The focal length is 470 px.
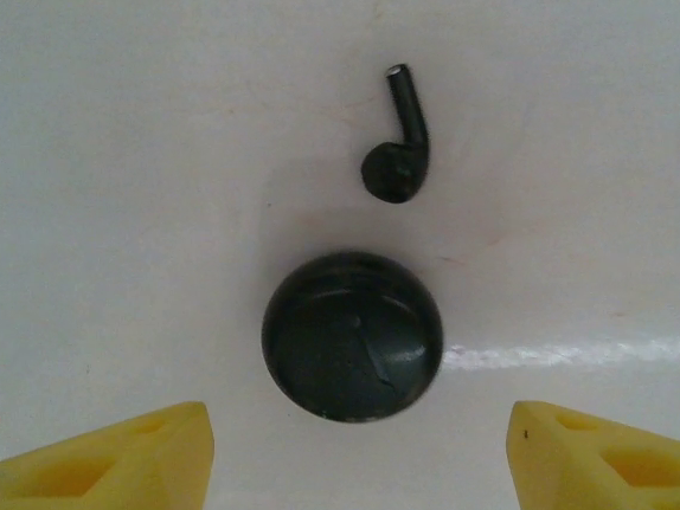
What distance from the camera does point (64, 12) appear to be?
0.117 m

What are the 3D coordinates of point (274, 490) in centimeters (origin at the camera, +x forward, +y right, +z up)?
(16.5, -2.3, -8.3)

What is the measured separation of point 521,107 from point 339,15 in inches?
1.96

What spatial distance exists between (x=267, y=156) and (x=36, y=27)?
0.066 metres

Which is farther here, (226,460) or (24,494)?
(226,460)

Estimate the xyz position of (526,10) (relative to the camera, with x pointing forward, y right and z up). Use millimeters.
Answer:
(106, 44, 57)

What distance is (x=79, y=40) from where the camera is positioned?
0.119 metres

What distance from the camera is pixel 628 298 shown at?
128mm

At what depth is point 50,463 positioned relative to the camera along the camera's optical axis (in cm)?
6.9

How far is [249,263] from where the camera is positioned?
136 millimetres

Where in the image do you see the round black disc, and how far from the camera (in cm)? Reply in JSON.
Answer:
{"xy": [352, 335], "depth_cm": 11.8}

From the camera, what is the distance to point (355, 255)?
0.125m

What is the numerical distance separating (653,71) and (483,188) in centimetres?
4.7

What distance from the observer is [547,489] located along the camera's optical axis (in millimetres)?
71

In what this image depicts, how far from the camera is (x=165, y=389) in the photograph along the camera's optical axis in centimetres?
15.4

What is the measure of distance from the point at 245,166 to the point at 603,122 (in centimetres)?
9.2

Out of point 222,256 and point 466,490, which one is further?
point 466,490

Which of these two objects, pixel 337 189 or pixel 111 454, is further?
pixel 337 189
